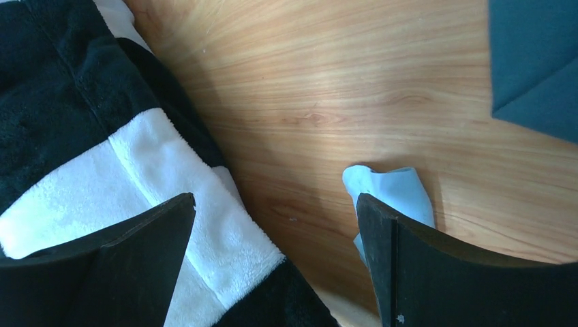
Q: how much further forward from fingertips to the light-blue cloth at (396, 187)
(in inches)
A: about 0.4 in
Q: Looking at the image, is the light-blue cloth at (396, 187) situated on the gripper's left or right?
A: right
